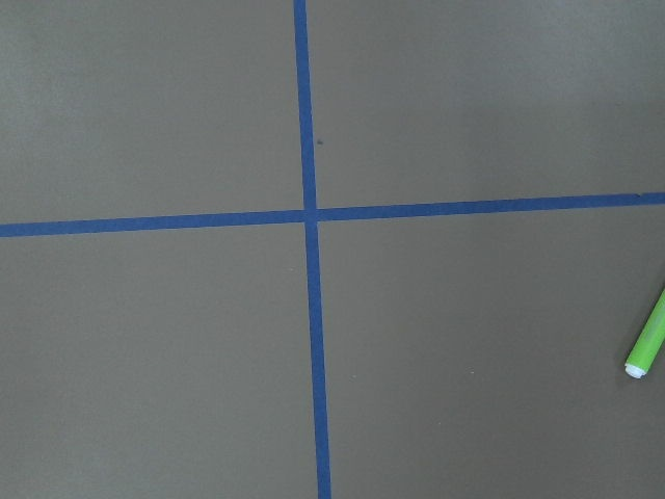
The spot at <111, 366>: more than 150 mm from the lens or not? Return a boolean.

True

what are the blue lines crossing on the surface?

Strips of blue tape

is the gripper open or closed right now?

Can't tell, no gripper in view

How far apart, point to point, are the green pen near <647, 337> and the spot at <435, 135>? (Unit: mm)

Approx. 226 mm.

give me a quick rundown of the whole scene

A flat grey surface is divided into four areas by two blue lines that cross near the middle. A bright green stick with a white end, probably a pen or marker, is partly cut off at the right edge. The rest of the surface is empty apart from a few small specks.

